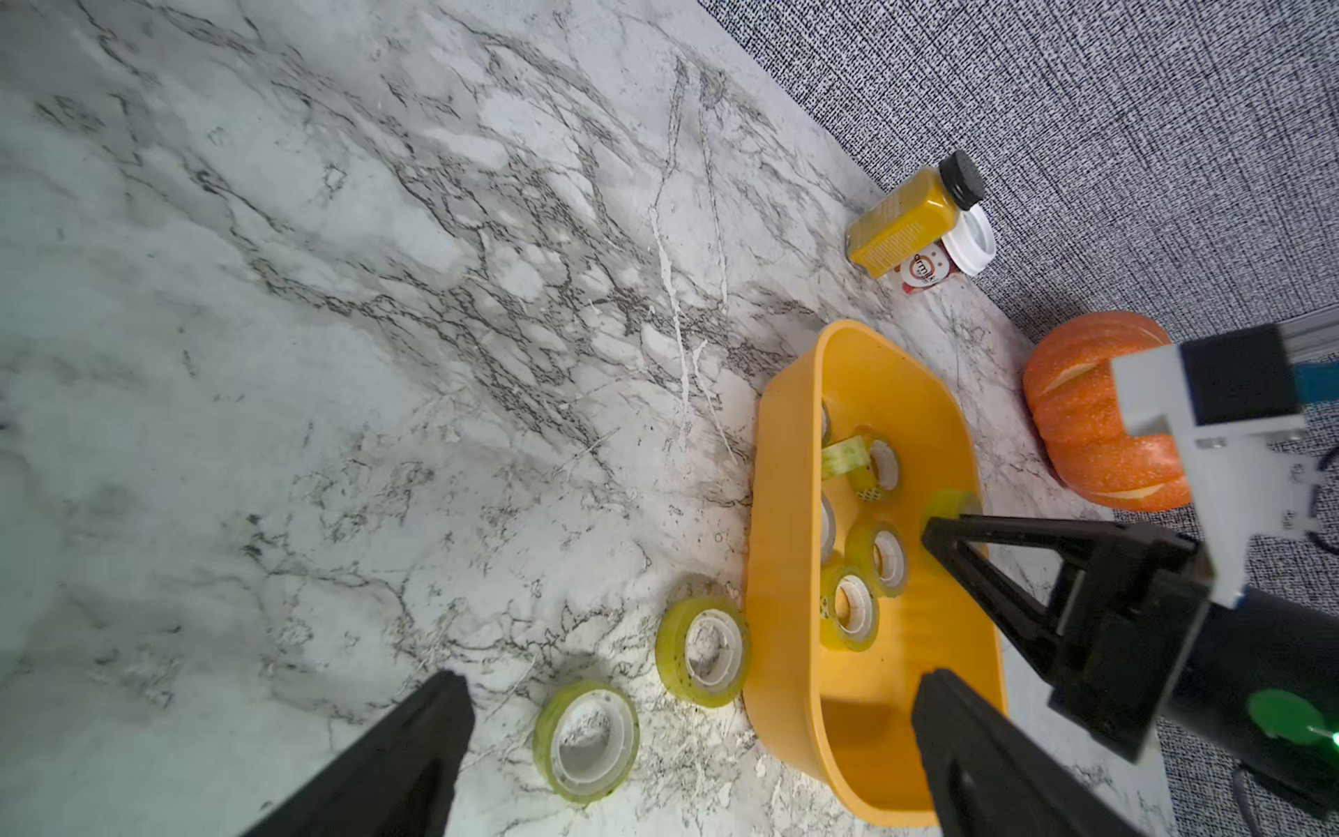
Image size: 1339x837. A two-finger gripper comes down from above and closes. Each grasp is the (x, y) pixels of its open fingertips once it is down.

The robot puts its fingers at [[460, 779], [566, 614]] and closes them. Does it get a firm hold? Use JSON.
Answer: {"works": false, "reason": "misses"}

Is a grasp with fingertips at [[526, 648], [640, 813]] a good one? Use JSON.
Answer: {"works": true}

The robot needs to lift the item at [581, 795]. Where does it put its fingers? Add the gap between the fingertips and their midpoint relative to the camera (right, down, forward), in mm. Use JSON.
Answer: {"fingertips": [[542, 825], [618, 657]], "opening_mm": 61, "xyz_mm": [-42, 120, 194]}

